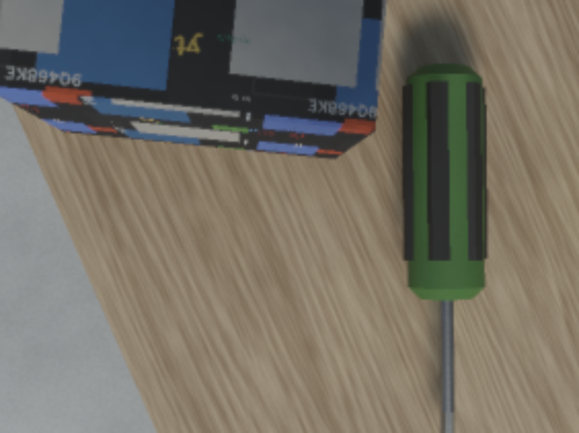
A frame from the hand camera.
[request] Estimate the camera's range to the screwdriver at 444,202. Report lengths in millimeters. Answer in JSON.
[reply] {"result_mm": 241}
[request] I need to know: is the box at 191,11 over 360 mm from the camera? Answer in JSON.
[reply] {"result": false}
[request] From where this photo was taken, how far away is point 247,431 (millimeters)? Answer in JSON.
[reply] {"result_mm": 259}
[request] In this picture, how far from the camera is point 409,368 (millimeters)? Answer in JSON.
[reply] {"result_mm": 262}
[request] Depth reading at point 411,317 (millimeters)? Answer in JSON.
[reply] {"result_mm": 262}
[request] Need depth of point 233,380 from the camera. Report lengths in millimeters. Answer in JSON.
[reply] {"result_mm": 259}
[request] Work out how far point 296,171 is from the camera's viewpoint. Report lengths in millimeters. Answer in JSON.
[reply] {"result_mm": 261}
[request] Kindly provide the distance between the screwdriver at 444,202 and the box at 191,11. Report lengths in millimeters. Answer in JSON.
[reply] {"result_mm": 88}
